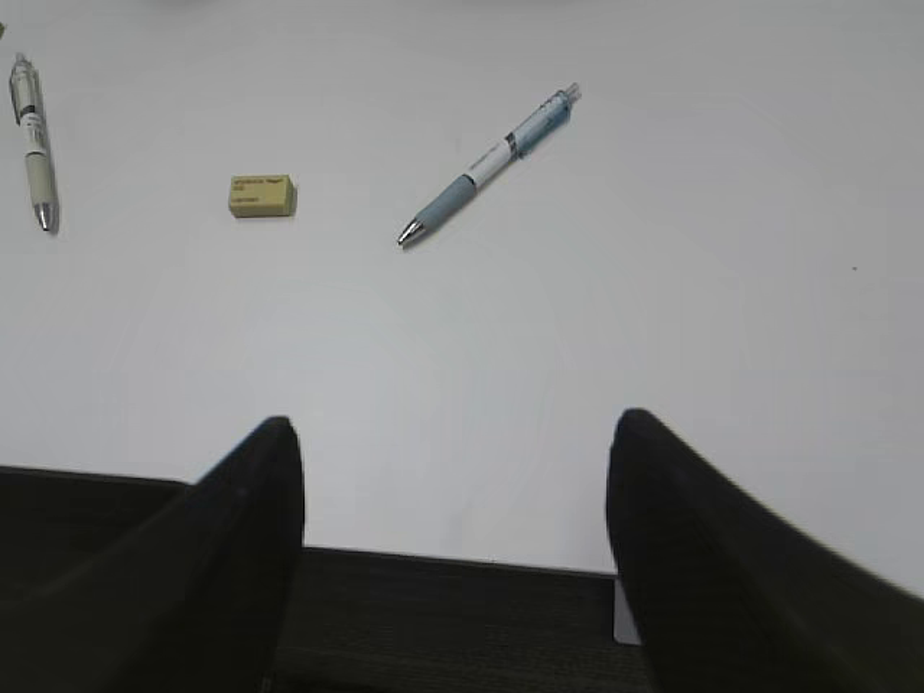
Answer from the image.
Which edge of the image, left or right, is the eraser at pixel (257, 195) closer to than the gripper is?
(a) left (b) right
(a) left

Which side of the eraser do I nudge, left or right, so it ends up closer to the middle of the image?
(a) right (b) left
(b) left

